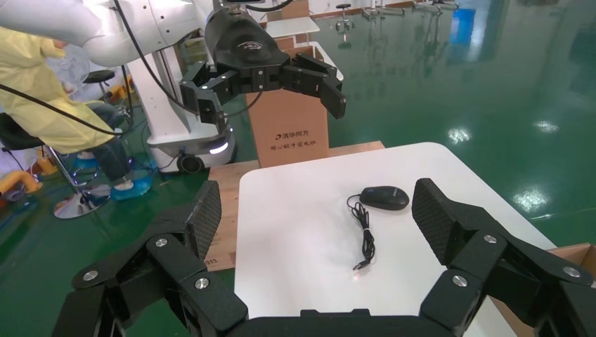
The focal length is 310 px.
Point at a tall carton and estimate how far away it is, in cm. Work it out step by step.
Pixel: (289, 126)
Endpoints: (253, 131), (326, 119)
Size in pixels = √((326 − 253)² + (131 − 119)²) = 74 px
Actual size ≈ 39.6 cm
Depth = focal length × actual size / size in pixels = 310 × 39.6 / 74 = 165.9 cm
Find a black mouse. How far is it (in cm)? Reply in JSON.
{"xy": [384, 198], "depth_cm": 68.2}
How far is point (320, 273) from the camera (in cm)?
55.3
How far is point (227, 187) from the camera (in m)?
2.098
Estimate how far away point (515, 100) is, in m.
2.691
